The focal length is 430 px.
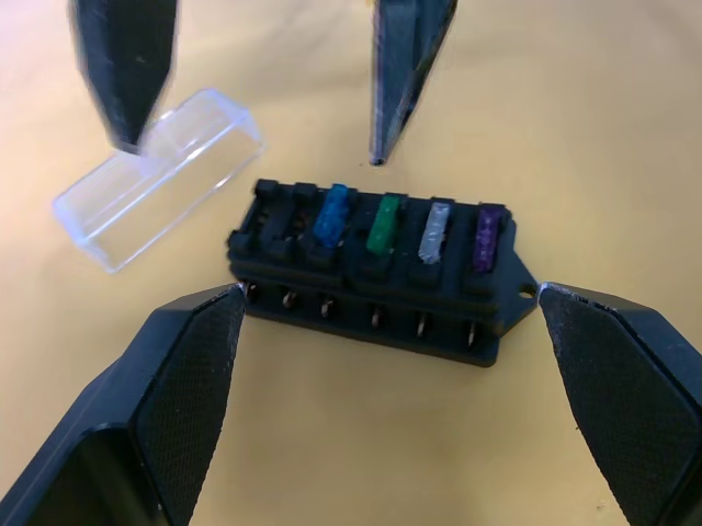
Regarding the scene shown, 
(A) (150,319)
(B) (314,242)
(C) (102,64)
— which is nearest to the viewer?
(A) (150,319)

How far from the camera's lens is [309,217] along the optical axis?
6.40 inches

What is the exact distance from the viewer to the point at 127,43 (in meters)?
0.106

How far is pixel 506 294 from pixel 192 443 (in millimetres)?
114

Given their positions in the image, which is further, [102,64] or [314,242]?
[314,242]

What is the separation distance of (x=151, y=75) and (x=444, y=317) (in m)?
0.113

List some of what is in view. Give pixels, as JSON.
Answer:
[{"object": "cover", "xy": [159, 179]}]

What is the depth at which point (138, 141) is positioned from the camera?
0.371 feet

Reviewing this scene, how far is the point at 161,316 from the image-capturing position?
7.3cm

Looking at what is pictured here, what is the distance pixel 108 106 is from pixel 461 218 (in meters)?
0.110

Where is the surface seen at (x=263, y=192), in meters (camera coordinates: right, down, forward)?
(-0.033, -0.027, 0.168)

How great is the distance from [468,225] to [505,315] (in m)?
0.033

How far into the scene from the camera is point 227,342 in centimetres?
9.0

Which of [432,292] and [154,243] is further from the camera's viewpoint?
[154,243]

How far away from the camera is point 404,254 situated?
146 millimetres

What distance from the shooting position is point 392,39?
0.294 ft

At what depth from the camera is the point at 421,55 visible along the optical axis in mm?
89

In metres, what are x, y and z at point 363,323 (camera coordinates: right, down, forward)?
(0.005, 0.022, 0.155)
